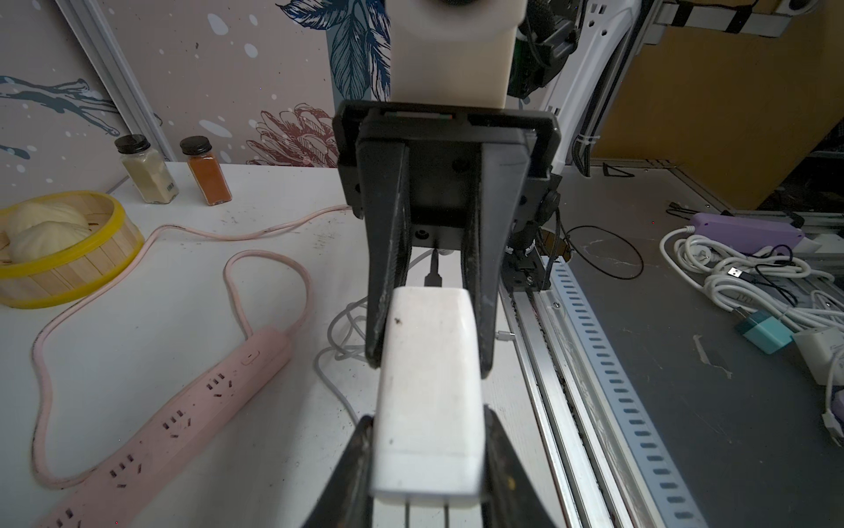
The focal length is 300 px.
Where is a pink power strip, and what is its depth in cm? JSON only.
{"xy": [124, 482], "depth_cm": 24.8}
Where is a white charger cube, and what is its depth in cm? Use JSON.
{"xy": [429, 411], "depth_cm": 7.7}
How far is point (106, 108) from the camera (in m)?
0.621
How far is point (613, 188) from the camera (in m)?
0.690
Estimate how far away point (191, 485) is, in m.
0.271
